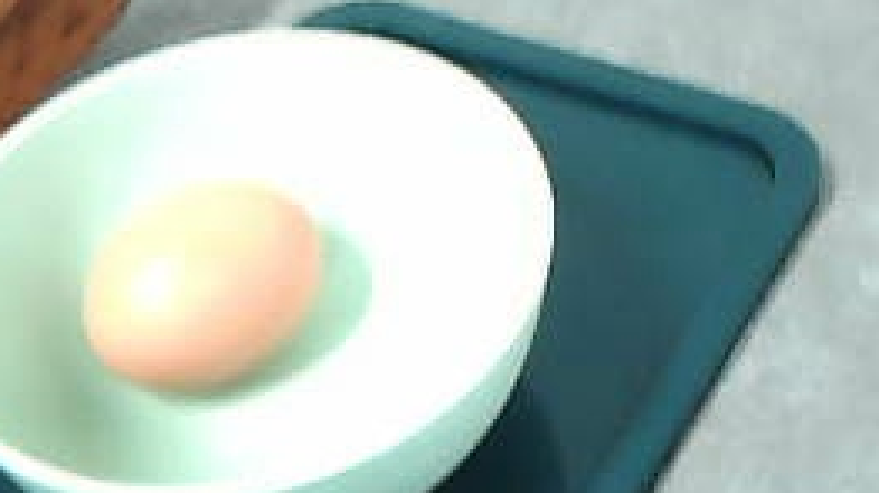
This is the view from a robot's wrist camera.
1. Of the two objects the egg and the bowl @ (421, 176), which is shorter lengthwise in real life?
The egg.
2. Moving the bowl @ (421, 176) toward the egg: up or down, as seen in the picture?
Down.
3. Pick the egg as your reference: is the bowl @ (421, 176) to the left or to the right in the frame?
Right.
